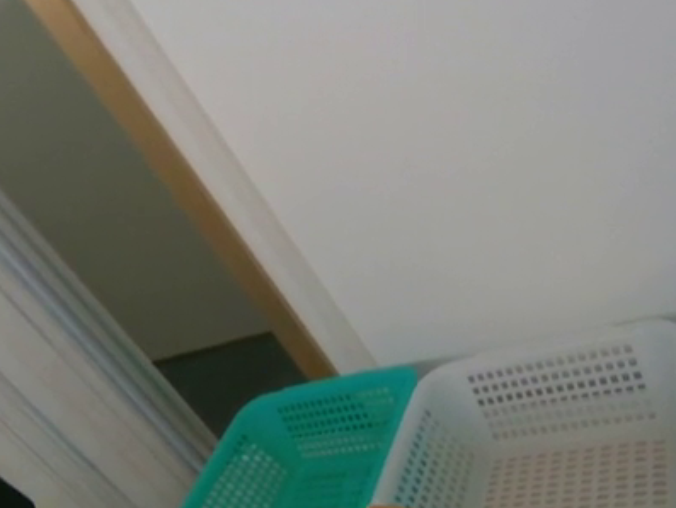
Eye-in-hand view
further back: the point at (96, 305) or the point at (481, 399): the point at (96, 305)
closer to camera (the point at (581, 277) vs the point at (234, 367)): the point at (581, 277)
lens-to-point at (142, 202) distance: 2.95m
real distance the point at (96, 305) to the point at (106, 147): 2.09m
nearer the camera, the point at (106, 147) or the point at (116, 285): the point at (106, 147)
